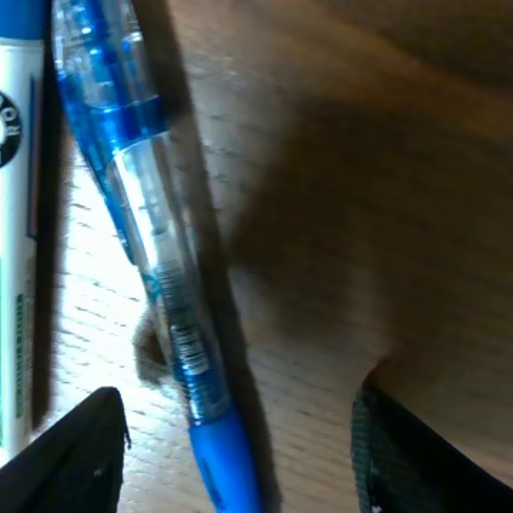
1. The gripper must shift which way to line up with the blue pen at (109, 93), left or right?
Left.
